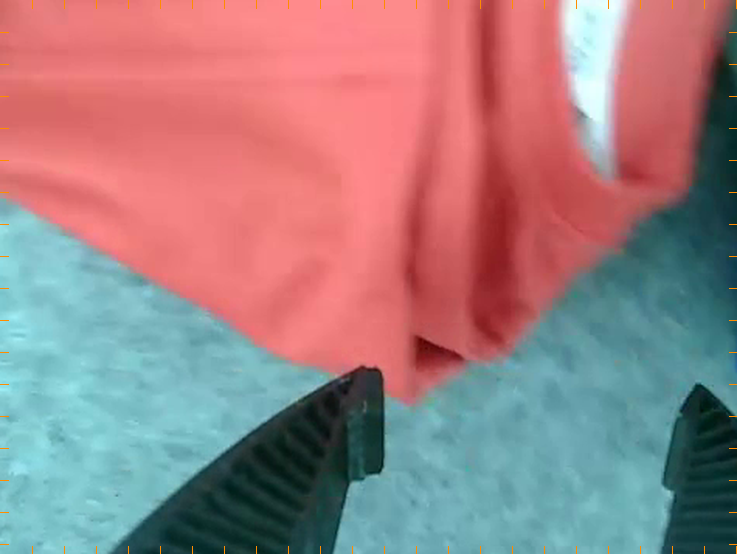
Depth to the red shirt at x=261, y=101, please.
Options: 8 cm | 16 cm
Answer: 16 cm
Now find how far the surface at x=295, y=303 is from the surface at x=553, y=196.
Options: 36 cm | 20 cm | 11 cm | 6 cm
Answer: 6 cm
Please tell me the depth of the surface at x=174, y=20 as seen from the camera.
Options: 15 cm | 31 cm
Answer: 15 cm
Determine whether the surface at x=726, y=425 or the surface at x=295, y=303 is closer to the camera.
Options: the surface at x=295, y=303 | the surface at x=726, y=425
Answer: the surface at x=726, y=425
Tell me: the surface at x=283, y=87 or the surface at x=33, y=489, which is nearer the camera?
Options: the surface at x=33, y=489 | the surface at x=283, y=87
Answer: the surface at x=283, y=87
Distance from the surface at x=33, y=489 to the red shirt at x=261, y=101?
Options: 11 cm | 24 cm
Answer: 11 cm
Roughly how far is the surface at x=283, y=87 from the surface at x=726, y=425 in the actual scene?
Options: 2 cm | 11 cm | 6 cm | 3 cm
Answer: 11 cm
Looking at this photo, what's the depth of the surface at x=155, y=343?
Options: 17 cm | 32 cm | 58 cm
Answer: 17 cm
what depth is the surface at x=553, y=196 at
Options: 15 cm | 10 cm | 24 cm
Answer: 15 cm
